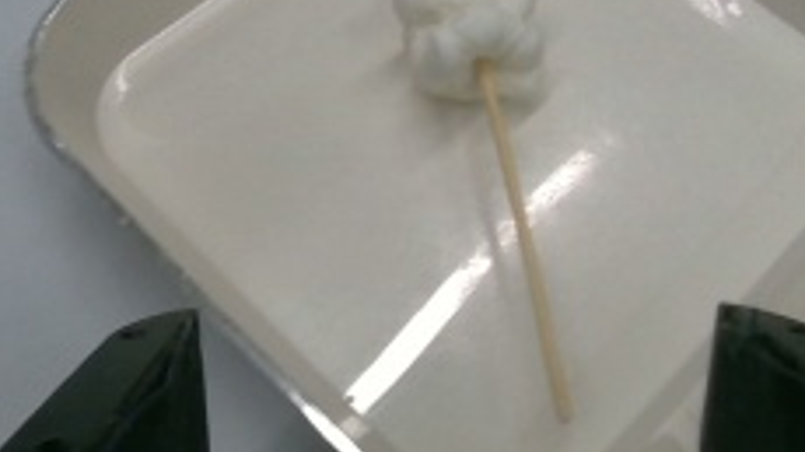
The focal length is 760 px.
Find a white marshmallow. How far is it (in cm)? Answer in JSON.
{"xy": [467, 22], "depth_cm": 15.9}
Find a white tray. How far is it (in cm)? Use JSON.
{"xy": [747, 134], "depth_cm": 16.2}
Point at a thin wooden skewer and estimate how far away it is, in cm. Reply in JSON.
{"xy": [561, 390], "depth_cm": 14.1}
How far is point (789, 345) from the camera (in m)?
0.084
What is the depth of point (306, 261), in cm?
15.0
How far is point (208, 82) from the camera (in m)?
0.165
